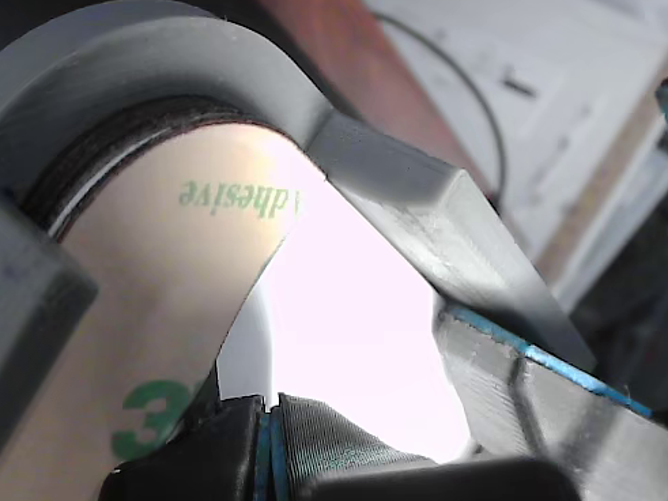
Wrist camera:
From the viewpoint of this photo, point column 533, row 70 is 1.76 metres away.
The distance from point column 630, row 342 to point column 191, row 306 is 2.06 metres.
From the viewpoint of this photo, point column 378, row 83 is 0.70 metres away.
